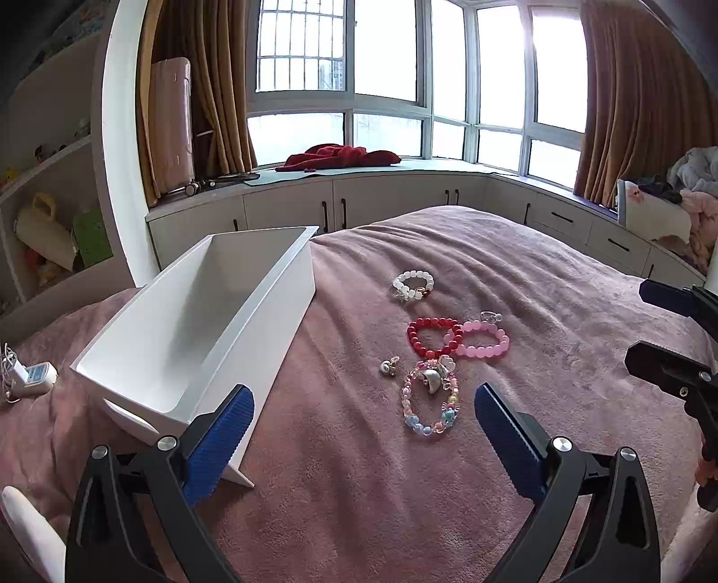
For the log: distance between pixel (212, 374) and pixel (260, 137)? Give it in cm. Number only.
157.0

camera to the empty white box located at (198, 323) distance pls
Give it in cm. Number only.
33.7

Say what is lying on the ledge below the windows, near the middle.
A crumpled red cloth

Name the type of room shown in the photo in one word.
Bedroom

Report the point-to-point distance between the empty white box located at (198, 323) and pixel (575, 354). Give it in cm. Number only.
49.1

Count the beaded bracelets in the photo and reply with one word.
Four

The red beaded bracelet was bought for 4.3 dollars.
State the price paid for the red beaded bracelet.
The red beaded bracelet cost 4.3 dollars.

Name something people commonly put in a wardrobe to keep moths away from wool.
Cedar blocks

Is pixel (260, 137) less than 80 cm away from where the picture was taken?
No

